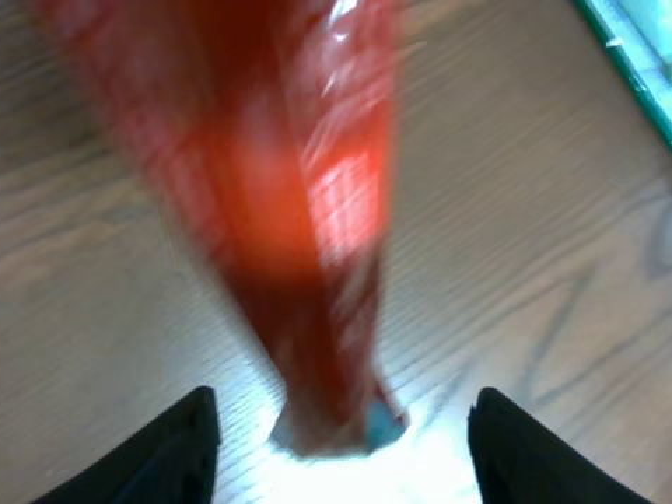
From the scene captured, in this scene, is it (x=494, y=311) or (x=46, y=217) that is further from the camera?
(x=494, y=311)

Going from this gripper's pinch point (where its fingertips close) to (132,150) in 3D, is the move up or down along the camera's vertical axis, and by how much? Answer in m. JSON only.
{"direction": "up", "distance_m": 0.086}

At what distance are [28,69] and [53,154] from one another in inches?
1.70

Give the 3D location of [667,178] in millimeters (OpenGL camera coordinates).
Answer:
(236, 52, -319)

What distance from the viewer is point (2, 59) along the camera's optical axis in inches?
8.73

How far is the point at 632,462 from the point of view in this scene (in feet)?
1.036

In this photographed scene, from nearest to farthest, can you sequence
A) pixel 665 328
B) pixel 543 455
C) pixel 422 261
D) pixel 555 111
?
pixel 543 455
pixel 422 261
pixel 555 111
pixel 665 328

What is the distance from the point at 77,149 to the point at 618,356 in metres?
0.359

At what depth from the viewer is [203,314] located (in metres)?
0.245

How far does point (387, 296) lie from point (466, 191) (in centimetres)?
8.3

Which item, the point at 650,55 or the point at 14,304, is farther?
the point at 650,55

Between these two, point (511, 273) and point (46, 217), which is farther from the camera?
point (511, 273)

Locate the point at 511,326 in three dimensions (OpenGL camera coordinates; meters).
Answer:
(0.113, -0.048, -0.291)

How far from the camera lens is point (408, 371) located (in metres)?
0.274

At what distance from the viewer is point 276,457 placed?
256 millimetres

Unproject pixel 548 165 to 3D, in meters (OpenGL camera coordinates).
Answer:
(0.139, 0.056, -0.295)

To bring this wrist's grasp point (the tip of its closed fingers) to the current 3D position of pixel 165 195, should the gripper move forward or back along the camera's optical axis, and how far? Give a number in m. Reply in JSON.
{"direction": "forward", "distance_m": 0.143}

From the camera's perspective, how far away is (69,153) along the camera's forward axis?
0.229 metres

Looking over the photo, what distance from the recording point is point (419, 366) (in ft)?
0.905

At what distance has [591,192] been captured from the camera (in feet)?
0.997

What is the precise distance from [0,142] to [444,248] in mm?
243

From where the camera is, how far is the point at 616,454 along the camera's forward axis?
31.2 cm

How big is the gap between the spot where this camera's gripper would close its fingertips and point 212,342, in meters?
0.166

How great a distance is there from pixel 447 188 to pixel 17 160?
0.232 meters

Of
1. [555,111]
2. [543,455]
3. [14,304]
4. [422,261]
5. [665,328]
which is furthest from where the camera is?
[665,328]

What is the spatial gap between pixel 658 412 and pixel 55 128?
0.423 metres

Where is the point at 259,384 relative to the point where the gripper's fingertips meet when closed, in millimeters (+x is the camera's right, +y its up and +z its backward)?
(-42, -40, -158)
